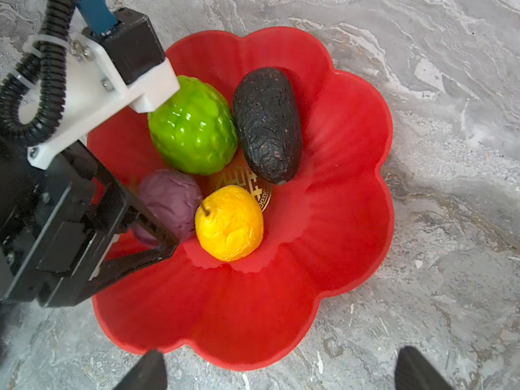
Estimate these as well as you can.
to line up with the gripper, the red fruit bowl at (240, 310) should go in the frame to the right.
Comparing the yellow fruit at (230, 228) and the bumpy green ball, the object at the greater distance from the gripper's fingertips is the bumpy green ball.
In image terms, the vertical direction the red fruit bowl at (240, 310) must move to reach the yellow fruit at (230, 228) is up.
